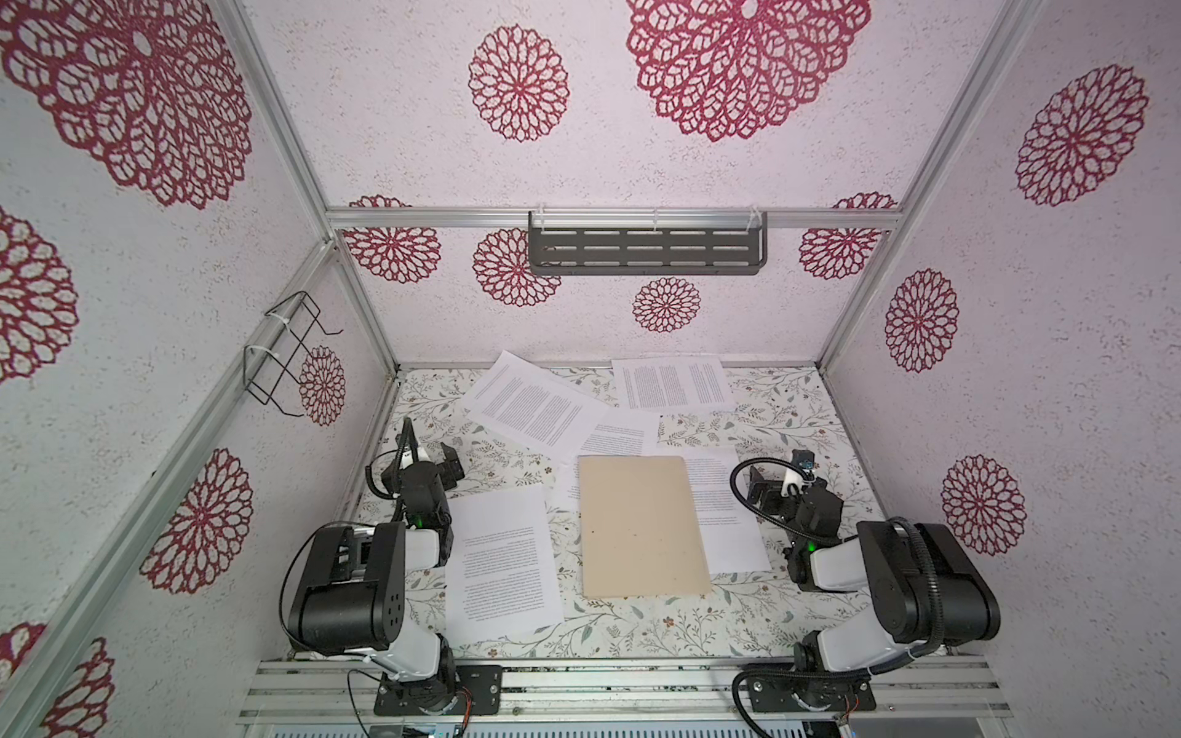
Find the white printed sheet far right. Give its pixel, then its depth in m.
(688, 385), 1.194 m
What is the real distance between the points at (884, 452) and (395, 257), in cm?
118.1
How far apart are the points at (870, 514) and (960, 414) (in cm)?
26.0
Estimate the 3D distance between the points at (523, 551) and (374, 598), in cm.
46.7
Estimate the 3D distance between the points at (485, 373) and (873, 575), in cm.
96.9
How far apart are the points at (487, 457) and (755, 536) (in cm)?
60.1
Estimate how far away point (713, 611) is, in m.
0.836
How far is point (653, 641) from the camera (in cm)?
80.3
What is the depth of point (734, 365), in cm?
125.0
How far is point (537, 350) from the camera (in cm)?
125.0
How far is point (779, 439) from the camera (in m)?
1.088
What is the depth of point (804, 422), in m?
1.119
